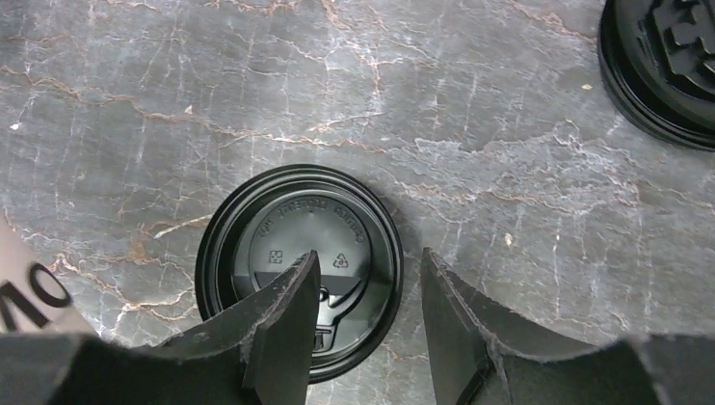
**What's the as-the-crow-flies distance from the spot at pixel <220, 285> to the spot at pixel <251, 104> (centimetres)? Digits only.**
8.9

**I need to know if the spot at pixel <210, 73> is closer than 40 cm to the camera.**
yes

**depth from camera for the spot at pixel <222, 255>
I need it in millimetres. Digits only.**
191

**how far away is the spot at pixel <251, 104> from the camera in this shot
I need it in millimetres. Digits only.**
210

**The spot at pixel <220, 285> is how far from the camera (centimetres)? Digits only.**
18.9

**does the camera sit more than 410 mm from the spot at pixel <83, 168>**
no

